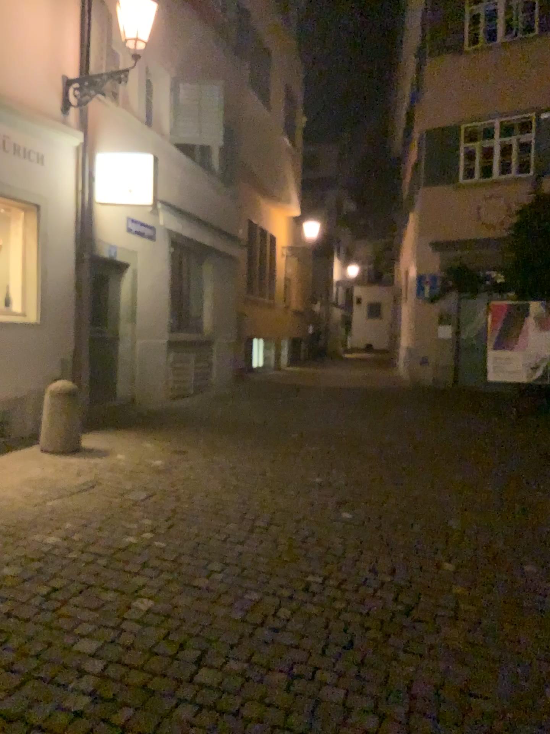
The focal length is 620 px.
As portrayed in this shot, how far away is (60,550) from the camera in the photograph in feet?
12.0

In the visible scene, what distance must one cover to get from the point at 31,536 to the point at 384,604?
2.16 meters

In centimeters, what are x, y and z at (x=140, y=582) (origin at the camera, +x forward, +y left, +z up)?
(332, 71, -119)

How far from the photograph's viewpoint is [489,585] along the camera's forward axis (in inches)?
145

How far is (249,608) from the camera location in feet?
10.3

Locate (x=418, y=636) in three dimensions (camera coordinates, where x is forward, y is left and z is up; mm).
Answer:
(2998, -697, -1340)

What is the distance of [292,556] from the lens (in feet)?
12.6

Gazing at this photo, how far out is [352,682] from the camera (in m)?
2.58

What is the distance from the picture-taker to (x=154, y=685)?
246 centimetres

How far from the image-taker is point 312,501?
4961 mm

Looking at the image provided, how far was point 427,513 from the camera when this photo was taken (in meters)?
4.90

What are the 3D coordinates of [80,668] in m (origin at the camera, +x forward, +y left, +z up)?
(2.54, 0.79, -1.26)

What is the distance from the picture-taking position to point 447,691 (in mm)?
2588

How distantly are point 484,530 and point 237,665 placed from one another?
261 centimetres
